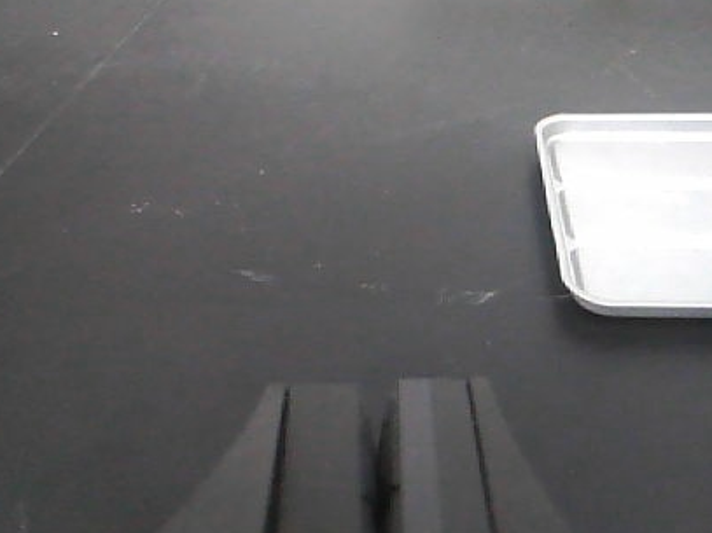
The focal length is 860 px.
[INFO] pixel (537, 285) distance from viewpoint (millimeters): 345
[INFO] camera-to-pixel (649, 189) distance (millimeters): 392
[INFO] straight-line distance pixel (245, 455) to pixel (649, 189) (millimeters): 333
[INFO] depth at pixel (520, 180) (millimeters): 408
